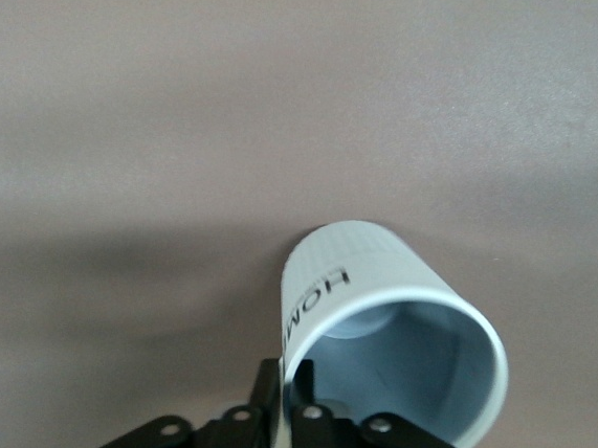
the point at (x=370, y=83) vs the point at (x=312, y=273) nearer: the point at (x=312, y=273)
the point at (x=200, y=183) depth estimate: 24 centimeters
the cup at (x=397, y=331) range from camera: 21 centimeters
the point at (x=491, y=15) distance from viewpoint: 22 centimeters
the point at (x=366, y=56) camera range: 22 centimeters
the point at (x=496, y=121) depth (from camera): 22 centimeters
